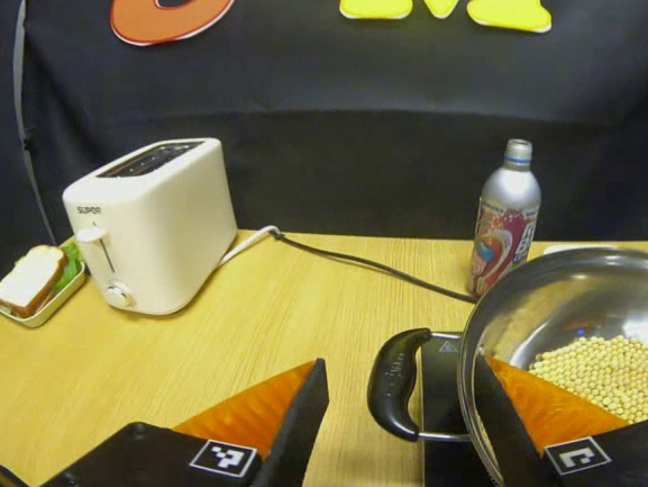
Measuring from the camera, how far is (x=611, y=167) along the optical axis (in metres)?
0.440

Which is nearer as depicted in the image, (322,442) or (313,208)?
(322,442)

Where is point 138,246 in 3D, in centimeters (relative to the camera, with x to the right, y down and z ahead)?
(-18.0, 0.7, 31.5)

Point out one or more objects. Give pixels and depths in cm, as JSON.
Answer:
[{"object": "toaster", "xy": [153, 223], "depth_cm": 32.2}, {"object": "pot", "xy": [645, 333], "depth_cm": 18.3}, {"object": "table", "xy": [162, 367], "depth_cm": 29.5}, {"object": "bottle", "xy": [507, 218], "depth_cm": 28.9}]

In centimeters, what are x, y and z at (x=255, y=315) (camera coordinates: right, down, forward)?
(-7.2, 8.3, 35.9)

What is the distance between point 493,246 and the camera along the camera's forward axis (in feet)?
1.020

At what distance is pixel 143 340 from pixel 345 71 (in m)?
0.488

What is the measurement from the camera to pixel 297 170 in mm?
572

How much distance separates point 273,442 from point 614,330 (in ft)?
0.827

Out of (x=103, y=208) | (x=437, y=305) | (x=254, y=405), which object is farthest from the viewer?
(x=437, y=305)

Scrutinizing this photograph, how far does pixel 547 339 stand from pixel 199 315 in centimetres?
32.5

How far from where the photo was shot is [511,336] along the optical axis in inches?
7.87

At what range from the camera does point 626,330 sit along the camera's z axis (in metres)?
0.192

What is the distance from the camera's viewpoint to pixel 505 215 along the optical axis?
288 millimetres

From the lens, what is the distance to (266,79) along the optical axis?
51.0 centimetres

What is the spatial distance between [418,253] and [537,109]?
32.2 cm

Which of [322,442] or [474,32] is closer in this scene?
[322,442]

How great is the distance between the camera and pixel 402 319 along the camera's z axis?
334 mm
